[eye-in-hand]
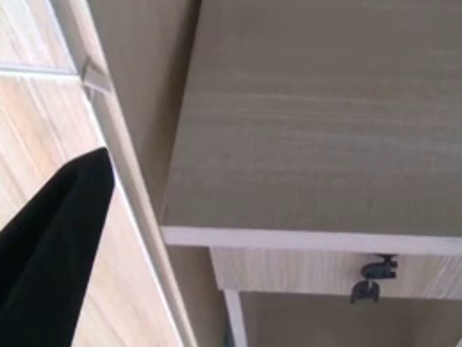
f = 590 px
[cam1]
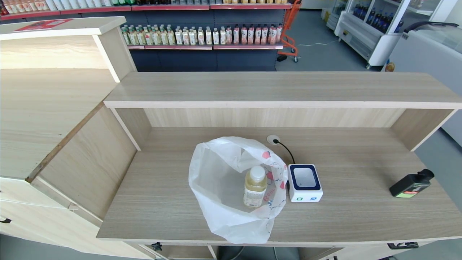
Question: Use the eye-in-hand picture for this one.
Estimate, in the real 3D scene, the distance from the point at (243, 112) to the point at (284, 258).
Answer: It comes to 127 mm.

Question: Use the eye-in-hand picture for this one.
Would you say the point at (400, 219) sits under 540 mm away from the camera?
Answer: Yes.

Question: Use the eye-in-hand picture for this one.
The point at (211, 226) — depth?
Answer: I'd say 439 mm.

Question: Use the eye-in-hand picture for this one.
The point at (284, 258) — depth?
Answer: Its depth is about 486 mm.

